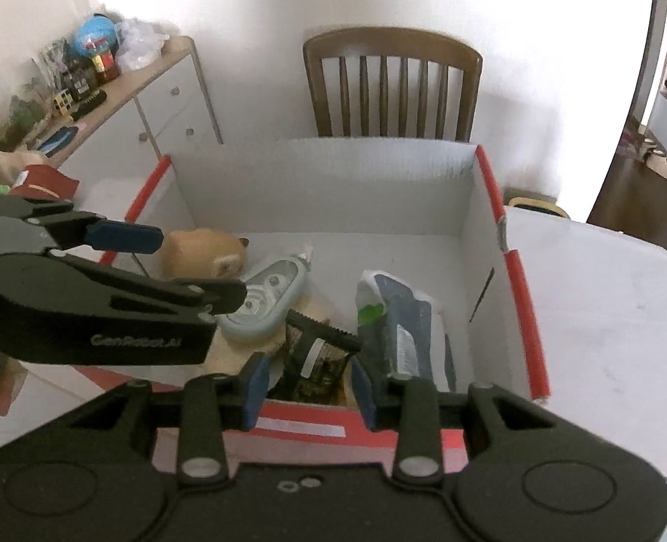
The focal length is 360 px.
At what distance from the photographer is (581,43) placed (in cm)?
65.2

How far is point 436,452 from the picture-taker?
0.061 m

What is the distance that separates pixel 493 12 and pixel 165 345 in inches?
38.43

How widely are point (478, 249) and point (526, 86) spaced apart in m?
0.824

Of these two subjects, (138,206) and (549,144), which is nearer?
(138,206)

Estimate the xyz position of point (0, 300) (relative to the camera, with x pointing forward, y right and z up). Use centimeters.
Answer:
(7.0, -9.1, -0.8)

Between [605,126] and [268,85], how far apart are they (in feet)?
3.319

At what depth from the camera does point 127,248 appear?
0.196 meters

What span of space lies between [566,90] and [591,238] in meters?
0.723

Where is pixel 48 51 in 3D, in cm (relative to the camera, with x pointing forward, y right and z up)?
(63.9, -76.2, 60.8)

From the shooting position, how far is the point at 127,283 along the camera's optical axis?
0.120m

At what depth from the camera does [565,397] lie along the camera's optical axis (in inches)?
9.43

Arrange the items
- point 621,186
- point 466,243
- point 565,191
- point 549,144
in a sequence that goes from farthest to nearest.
1. point 621,186
2. point 565,191
3. point 549,144
4. point 466,243

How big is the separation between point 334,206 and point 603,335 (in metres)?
0.281

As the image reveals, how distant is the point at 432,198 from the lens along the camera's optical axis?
0.316m

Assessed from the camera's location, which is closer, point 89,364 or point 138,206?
point 89,364

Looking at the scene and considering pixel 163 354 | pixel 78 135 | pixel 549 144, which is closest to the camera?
pixel 163 354

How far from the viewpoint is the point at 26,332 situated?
3.02 inches

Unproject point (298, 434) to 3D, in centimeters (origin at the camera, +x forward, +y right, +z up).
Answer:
(21.5, -2.1, -10.3)

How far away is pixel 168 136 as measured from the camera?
85.1 cm

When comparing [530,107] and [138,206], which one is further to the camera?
[530,107]

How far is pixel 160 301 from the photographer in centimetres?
12.3

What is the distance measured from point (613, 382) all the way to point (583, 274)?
11.6cm
